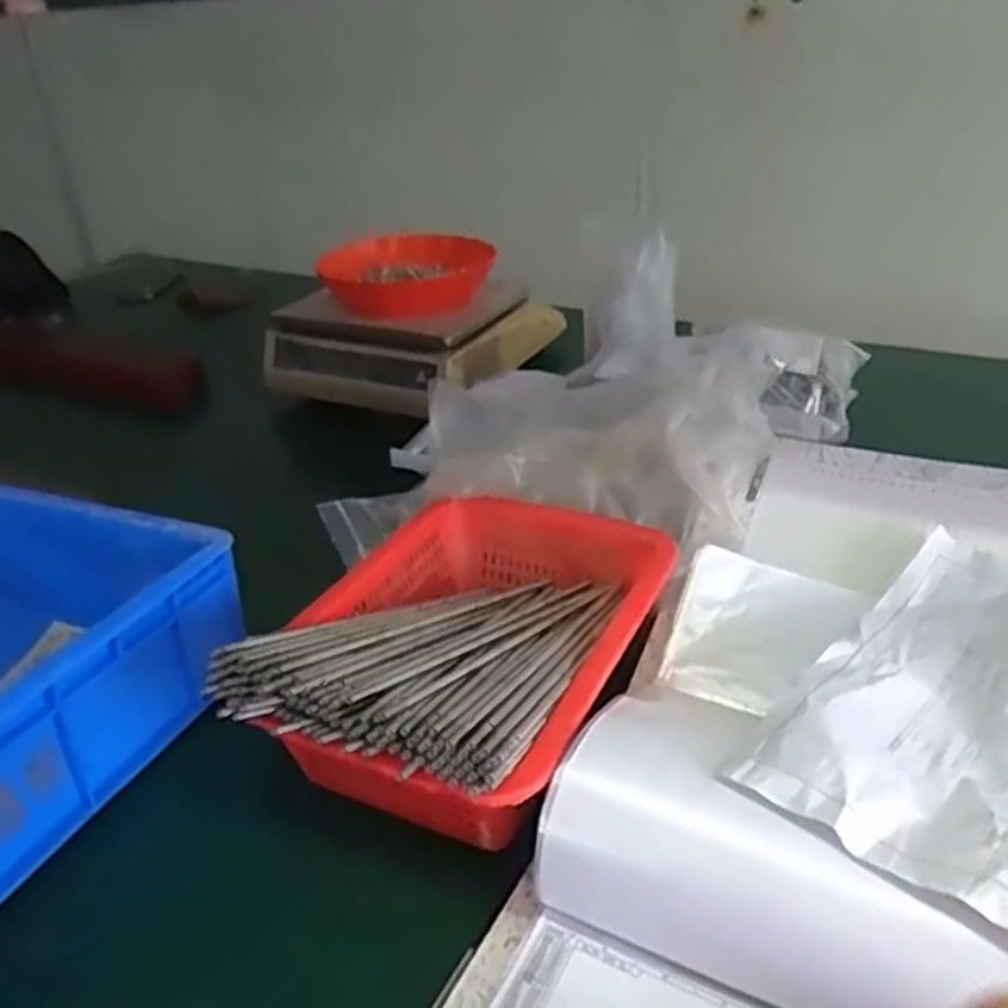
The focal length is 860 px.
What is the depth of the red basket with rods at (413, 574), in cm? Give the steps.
Opposite edges: (546, 505), (368, 805)
True size ≈ 22.0 cm
Size in the image = √((546 - 368)² + (805 - 505)²) = 349 px
Distance from the camera = focal length · true size / size in the image = 860 · 22.0 / 349 = 54.2 cm
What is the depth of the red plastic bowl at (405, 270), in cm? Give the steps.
Opposite edges: (315, 270), (491, 270)
True size ≈ 22.2 cm
Size in the image = 491 - 315 = 176 px
Distance from the camera = focal length · true size / size in the image = 860 · 22.2 / 176 = 108.5 cm
